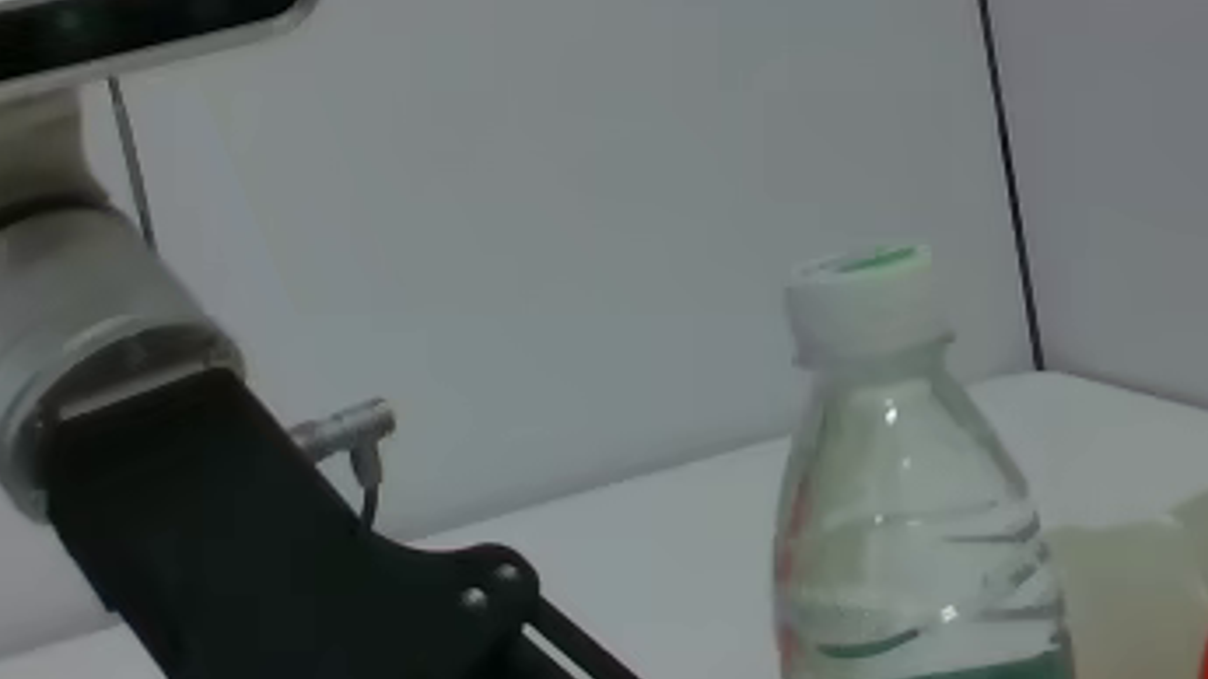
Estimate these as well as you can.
- Laying a cloth over one half of the frame, left or right, which half leaves the bottle located at (919,607) covered?
- Right
- Which side edge, right or left, could the bottle located at (919,607) reach only after the longer sideways trip?
- Left
